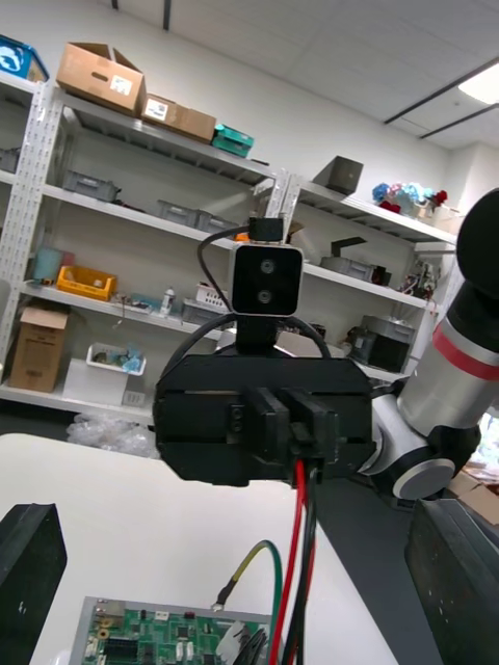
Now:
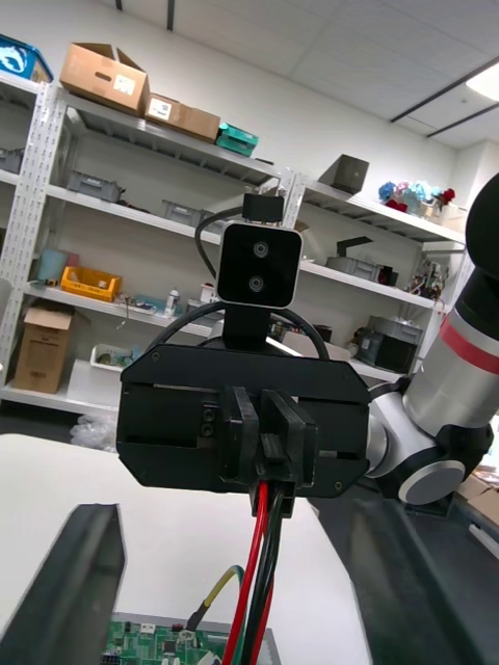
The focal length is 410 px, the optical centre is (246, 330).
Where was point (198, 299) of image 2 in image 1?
[193, 299]
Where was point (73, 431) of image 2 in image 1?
[69, 430]
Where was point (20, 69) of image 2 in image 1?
[16, 67]
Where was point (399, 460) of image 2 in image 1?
[394, 459]
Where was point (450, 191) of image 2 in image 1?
[443, 193]
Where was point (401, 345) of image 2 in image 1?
[394, 344]
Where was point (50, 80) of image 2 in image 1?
[46, 79]
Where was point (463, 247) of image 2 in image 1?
[454, 249]
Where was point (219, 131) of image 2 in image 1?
[215, 132]
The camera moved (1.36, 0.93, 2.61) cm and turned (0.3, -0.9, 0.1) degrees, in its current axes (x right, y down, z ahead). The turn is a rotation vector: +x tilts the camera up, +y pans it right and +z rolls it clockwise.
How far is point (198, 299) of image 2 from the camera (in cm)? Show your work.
Same point in image 1: (193, 299)
Lens distortion: small
Without the rotation = (193, 299) rotated by (-0.3, 0.9, -0.1) degrees = (200, 301)
Disparity in x = 200 - 198 = 2 px, too small to triangulate
Depth ~ 302.4 cm
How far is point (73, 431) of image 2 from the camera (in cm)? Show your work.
Same point in image 1: (69, 430)
Lens distortion: small
Without the rotation = (69, 430) rotated by (-0.3, 0.9, -0.1) degrees = (77, 432)
Disparity in x = 77 - 73 = 4 px, too small to triangulate
Depth ~ 246.0 cm
